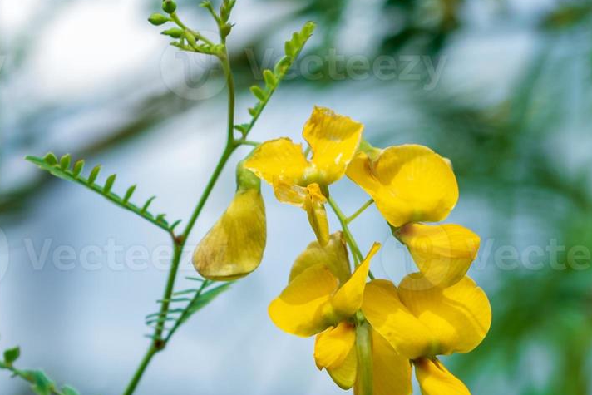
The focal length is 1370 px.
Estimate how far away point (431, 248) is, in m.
0.195
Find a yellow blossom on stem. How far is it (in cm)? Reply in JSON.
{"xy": [235, 234], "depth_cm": 19.0}
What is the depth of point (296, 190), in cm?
19.4
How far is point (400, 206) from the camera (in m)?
0.200
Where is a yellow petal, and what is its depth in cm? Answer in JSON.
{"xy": [407, 183], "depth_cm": 20.1}
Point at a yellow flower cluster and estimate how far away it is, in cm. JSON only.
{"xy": [352, 298], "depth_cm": 19.1}
